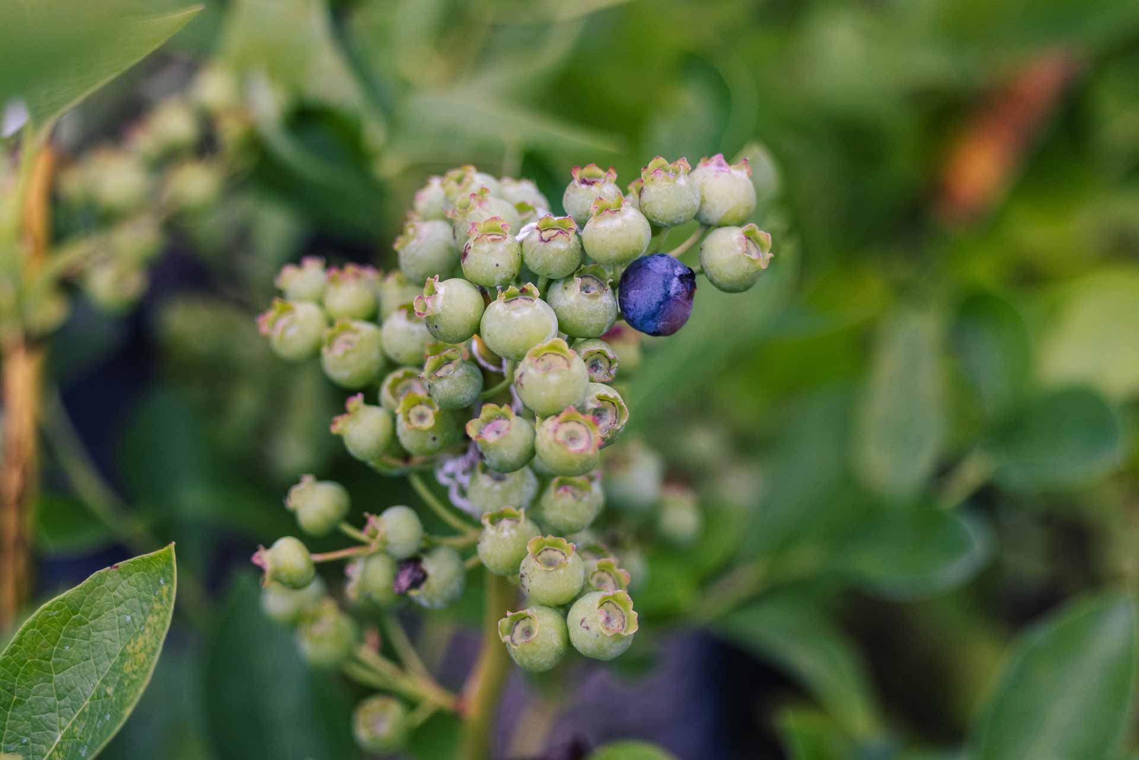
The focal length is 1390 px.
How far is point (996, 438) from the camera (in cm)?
35.6
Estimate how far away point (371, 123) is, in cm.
33.9
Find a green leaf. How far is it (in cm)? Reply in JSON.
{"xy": [901, 407], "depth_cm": 34.2}
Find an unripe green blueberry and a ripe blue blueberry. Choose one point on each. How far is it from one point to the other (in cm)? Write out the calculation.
Unripe green blueberry: pixel (735, 257), depth ≈ 21.5 cm
Ripe blue blueberry: pixel (657, 294), depth ≈ 20.9 cm
Offset across the image ≈ 1.4 cm
Depth offset = 21.5 - 20.9 = 0.6 cm
Distance = √(offset across the image² + depth offset²) = √(1.4² + 0.6²) = 1.5 cm
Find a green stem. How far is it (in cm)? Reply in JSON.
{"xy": [438, 503], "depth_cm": 23.2}
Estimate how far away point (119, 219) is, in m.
0.346
